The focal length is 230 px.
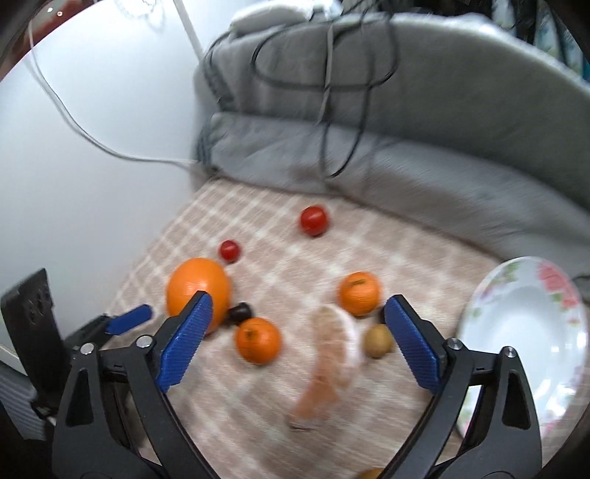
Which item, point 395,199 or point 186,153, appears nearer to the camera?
point 395,199

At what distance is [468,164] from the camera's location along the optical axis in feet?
0.528

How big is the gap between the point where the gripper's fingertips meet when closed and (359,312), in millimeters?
65

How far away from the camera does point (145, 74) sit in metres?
0.217

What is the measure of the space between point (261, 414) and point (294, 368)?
0.052 m

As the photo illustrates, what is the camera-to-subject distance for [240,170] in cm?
32.0

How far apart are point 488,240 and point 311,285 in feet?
0.600

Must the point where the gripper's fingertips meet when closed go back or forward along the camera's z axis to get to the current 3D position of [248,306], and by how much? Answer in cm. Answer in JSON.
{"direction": "forward", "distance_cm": 7.0}

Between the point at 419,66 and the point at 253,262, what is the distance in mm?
260

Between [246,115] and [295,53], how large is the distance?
14.1 centimetres

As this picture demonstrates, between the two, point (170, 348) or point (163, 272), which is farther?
point (163, 272)

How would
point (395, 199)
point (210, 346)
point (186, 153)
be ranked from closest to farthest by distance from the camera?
point (210, 346) → point (395, 199) → point (186, 153)

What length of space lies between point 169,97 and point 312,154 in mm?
249

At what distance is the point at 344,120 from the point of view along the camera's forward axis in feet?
0.789

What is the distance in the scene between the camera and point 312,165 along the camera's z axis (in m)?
0.254

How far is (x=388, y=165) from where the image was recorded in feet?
0.657

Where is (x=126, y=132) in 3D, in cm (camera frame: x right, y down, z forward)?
(-24.7, -14.6, 23.7)

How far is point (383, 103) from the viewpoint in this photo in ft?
0.636

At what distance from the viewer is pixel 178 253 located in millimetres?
279

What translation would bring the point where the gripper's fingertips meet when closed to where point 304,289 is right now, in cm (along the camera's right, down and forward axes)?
(0.6, 1.7, 8.1)

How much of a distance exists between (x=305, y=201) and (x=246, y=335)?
173 millimetres

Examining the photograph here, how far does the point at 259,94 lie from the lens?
277 millimetres

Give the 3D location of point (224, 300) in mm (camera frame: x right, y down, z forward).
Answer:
(-65, 61, 190)

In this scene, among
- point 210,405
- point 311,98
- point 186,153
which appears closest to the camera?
point 210,405

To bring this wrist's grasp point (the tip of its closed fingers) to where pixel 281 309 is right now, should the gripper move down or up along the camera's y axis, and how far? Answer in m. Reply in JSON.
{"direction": "down", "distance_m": 0.035}

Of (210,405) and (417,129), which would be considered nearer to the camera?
(210,405)

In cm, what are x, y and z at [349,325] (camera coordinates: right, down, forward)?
(3.9, 6.9, 15.6)
